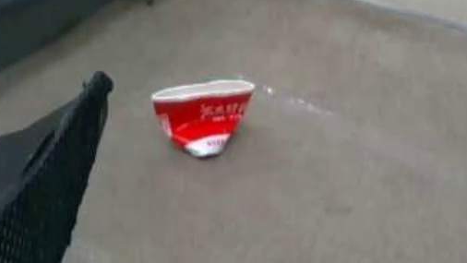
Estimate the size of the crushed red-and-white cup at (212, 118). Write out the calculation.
Real size ≈ 13.2 cm
Opposite edges: (163, 126), (244, 113)
Size in the image = √((244 - 163)² + (126 - 113)²) = 82 px
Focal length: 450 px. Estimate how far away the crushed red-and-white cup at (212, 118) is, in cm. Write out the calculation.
Distance from the camera = focal length · real size / size in the image = 450 · 13.2 / 82 = 72.4 cm
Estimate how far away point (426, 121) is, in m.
0.83
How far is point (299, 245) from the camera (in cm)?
61.6
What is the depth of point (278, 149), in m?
0.76
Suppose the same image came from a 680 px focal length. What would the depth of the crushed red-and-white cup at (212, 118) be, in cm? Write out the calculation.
Distance from the camera = focal length · real size / size in the image = 680 · 13.2 / 82 = 109.5 cm
